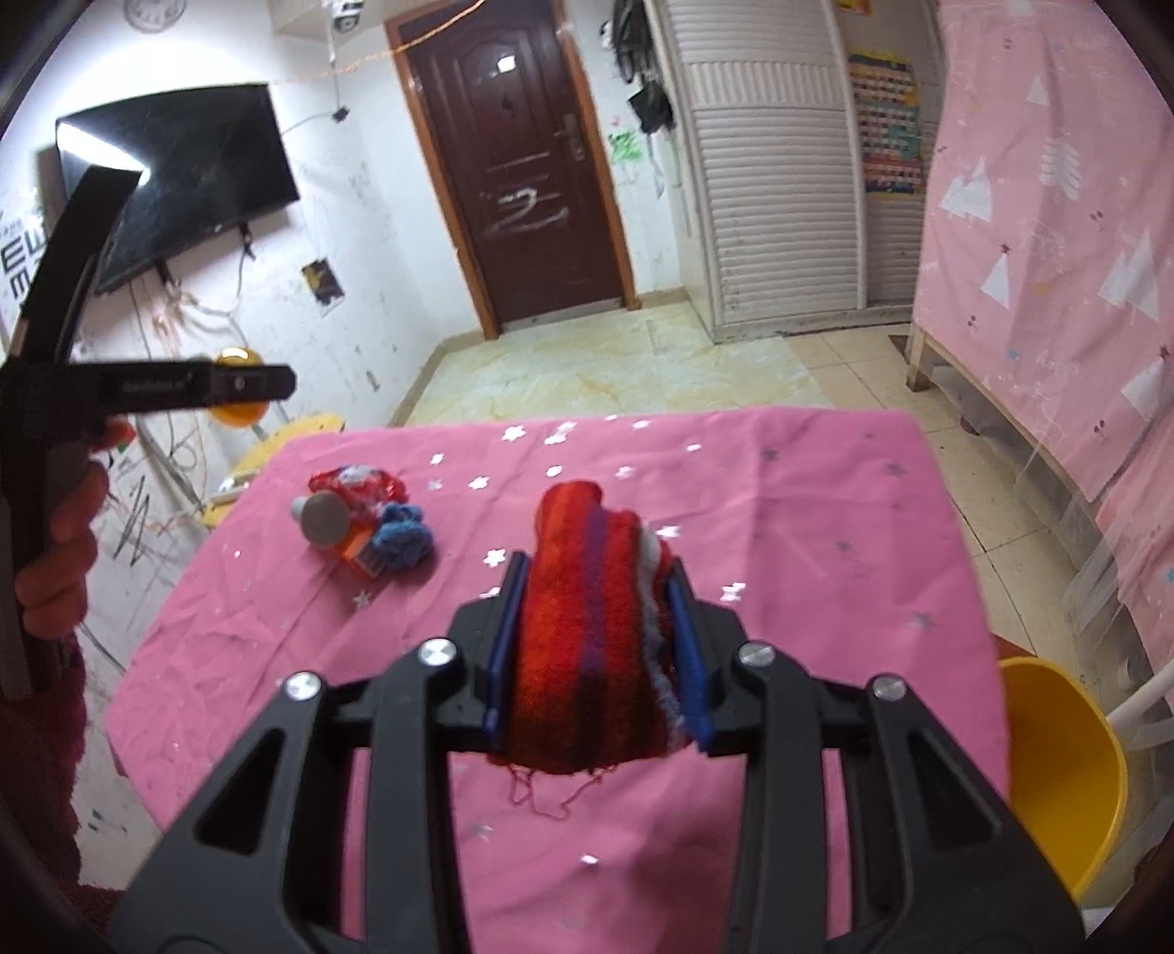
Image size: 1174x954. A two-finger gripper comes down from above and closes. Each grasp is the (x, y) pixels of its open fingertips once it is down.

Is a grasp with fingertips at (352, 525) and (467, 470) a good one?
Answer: No

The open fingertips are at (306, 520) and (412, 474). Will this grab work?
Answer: Yes

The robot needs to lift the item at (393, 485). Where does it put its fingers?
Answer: [[307, 565], [404, 475]]

